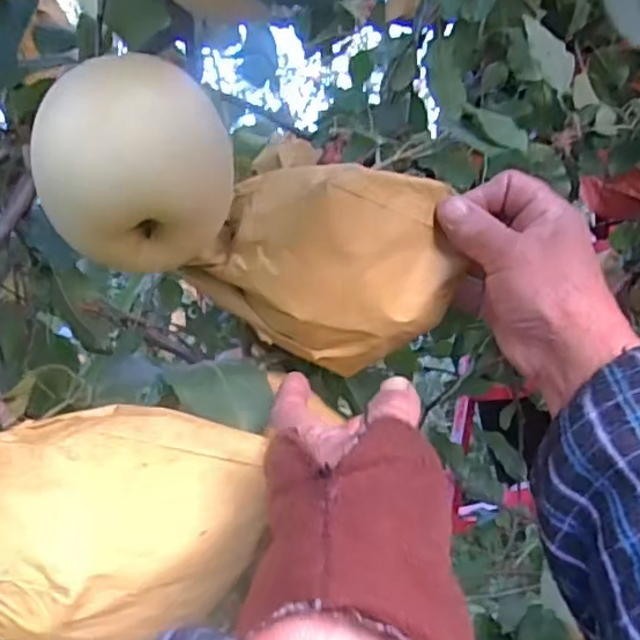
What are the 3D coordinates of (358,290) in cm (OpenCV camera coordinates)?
(1.8, -1.4, 31.7)

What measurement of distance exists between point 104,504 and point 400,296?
0.561 feet

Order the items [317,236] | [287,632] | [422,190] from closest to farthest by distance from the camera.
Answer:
[287,632] < [317,236] < [422,190]

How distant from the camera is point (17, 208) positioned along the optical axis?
298 millimetres

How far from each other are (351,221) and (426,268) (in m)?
0.055

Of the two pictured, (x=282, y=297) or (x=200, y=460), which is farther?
(x=282, y=297)

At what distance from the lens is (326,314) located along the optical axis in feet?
1.049

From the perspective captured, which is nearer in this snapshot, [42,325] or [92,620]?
[92,620]

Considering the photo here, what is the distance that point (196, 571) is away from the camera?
0.257m

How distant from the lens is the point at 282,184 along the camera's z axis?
12.91 inches

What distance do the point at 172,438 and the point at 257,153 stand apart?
2.178 ft

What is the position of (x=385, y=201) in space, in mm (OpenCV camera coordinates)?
(31, -55, 318)

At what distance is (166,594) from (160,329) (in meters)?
0.503

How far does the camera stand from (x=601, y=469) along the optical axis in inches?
9.31

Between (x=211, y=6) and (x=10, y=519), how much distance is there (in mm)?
753

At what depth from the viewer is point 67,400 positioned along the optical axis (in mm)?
288

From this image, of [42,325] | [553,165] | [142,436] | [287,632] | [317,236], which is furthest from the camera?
[553,165]

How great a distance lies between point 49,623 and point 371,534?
11.8cm

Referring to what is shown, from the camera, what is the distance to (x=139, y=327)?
0.690 m

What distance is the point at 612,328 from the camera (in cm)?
28.0

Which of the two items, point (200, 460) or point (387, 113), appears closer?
point (200, 460)

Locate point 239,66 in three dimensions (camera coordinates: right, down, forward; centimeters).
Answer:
(-10.1, -32.0, 85.9)

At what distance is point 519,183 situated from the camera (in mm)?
337
